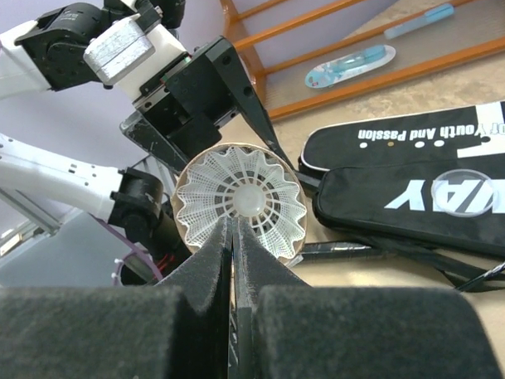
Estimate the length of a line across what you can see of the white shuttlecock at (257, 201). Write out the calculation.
Physical size ≈ 6.5 cm
Edge pixels: (176, 189), (306, 209)
Size in the image = √((306 − 176)² + (209 − 189)²) = 132 px
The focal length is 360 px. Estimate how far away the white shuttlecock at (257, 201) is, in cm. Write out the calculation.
Distance from the camera = focal length × physical size / size in the image = 360 × 6.5 / 132 = 17.7 cm
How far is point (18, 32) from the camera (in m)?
0.344
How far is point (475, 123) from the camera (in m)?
0.477
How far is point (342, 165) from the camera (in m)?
0.527
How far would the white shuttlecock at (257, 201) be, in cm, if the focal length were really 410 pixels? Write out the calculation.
Distance from the camera = focal length × physical size / size in the image = 410 × 6.5 / 132 = 20.2 cm
